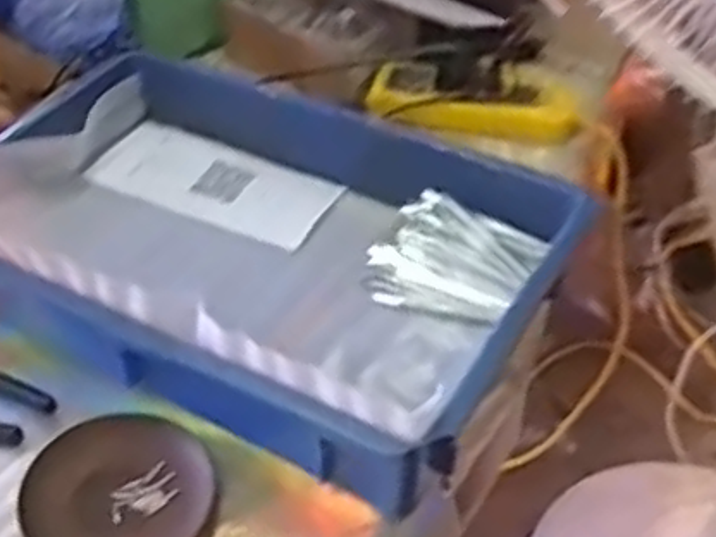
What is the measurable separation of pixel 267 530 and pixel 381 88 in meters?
0.457

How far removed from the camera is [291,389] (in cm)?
57.5

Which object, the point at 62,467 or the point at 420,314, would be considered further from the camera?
the point at 420,314

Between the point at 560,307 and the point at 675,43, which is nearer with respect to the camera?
the point at 675,43

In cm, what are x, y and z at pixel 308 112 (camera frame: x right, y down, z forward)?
(-4.2, -13.0, 81.3)

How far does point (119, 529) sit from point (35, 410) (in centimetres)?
11.2

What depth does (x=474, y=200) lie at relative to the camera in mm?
770

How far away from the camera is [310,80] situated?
2.955 feet

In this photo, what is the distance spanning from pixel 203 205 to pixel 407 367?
252 mm

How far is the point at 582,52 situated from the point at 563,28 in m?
0.030

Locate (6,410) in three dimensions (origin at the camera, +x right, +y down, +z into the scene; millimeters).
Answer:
(-240, 97, 656)

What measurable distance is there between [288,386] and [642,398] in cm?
106.5

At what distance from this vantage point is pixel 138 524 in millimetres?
600

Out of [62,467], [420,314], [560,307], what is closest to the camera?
[62,467]

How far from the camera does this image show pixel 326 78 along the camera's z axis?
0.900 meters

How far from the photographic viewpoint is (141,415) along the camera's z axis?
64.3 centimetres

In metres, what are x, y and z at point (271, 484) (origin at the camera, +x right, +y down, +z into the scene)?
(-0.055, 0.132, 0.614)

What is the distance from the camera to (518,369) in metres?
0.729

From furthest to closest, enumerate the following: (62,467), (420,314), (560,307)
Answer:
(560,307), (420,314), (62,467)

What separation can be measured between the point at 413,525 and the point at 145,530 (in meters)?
0.162

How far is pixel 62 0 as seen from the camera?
850 mm

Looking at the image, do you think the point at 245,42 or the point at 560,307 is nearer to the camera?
the point at 245,42

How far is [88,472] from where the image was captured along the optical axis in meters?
0.623
